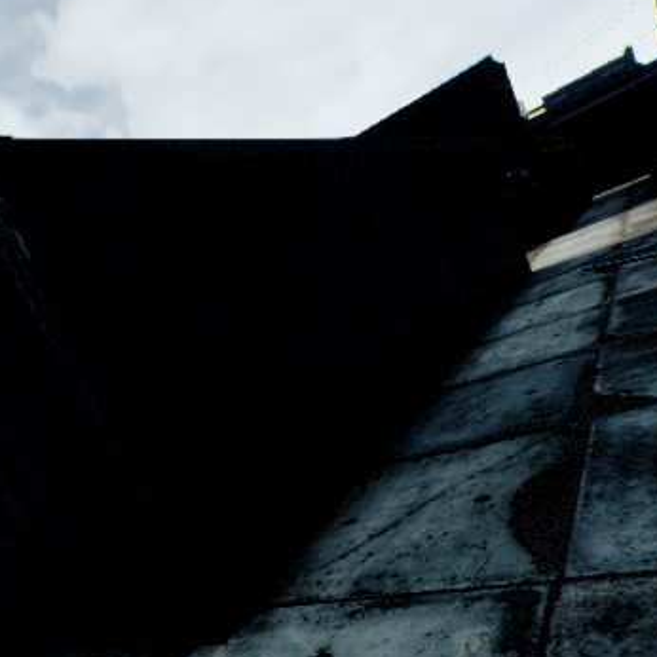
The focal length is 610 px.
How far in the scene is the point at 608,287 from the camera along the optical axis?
8808 millimetres

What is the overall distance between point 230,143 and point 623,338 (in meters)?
4.07

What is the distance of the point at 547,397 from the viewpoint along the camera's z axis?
5.29 metres

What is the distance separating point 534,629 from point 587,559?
1.73 ft

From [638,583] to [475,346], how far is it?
623cm

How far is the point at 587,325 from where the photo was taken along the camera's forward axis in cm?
719

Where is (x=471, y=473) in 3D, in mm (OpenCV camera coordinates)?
(1019, 1060, 4315)

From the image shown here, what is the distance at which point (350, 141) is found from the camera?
292 inches

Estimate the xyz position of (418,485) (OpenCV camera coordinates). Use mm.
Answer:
(672, 1196, 4495)

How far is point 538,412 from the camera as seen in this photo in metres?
5.01

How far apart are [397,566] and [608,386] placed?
256cm

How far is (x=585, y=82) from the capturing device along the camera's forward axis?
60.1 meters

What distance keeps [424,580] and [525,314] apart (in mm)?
6912

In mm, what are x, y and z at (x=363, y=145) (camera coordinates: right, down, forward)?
(388, -2111, 7750)

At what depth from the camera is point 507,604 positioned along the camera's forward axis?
2.67m

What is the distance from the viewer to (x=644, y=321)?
21.0 ft

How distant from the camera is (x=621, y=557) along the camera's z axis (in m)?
2.71
